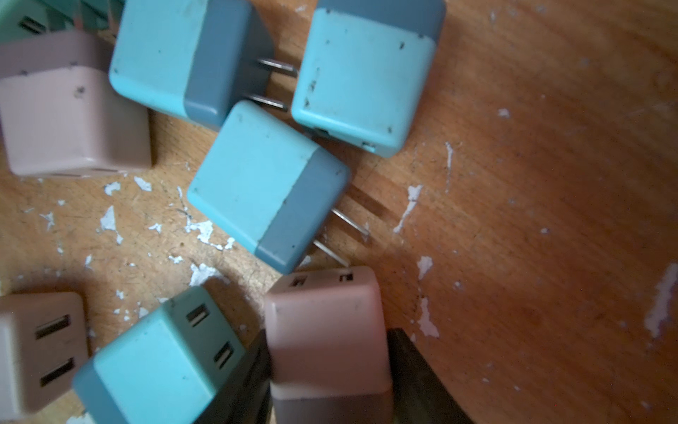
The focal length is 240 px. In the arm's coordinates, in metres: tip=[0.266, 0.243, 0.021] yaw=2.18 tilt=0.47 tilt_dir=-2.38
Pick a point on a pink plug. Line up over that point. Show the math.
Pink plug: at (325, 312)
Spot straight below the gripper: (333, 342)
Error right in the image ~ -0.001 m
Error up in the image ~ 0.019 m
Image right, in the arm's axes = (cos(yaw), sin(yaw)) = (cos(2.18), sin(2.18)) = (-0.572, 0.820)
Image up, in the arm's axes = (-sin(yaw), cos(yaw)) = (-0.820, -0.572)
Move = error right * image right + error up * image up = -0.001 * (-0.572, 0.820) + 0.019 * (-0.820, -0.572) = (-0.015, -0.012) m
New position = tip + move = (0.266, 0.243) + (-0.015, -0.012) = (0.251, 0.231) m
Length of the move = sqrt((-0.015)**2 + (-0.012)**2) = 0.019 m
Lined up to begin with (within 0.02 m)? 0.019 < 0.02, so yes
